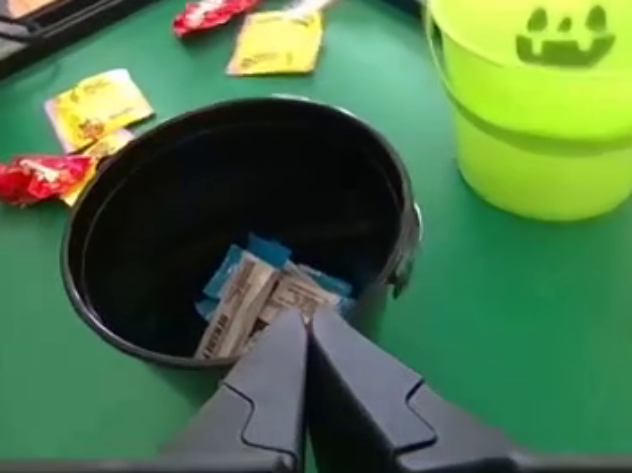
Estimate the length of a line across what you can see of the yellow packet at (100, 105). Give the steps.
Physical span: about 7.8 cm
Endpoints: (54, 127), (137, 88)
Span in the image = sqrt((137 - 54)^2 + (127 - 88)^2) = 92 px
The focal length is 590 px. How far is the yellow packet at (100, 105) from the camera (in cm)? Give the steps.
Depth = focal length * physical span / span in the image = 590 * 7.8 / 92 = 50.0 cm
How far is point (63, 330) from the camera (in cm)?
36.3
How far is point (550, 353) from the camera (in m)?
0.29
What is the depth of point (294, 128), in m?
0.29
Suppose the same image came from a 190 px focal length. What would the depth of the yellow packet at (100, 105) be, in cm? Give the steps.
Depth = focal length * physical span / span in the image = 190 * 7.8 / 92 = 16.1 cm
